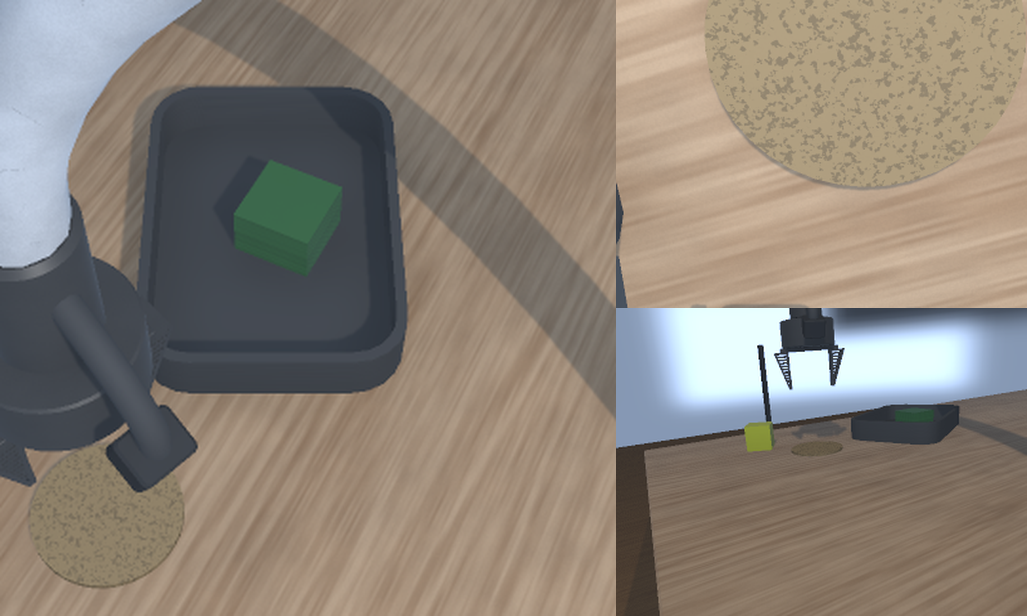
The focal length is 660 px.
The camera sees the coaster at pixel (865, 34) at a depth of 174 mm.
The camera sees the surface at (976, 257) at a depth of 212 mm.
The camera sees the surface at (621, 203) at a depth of 212 mm.
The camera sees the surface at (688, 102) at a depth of 193 mm.
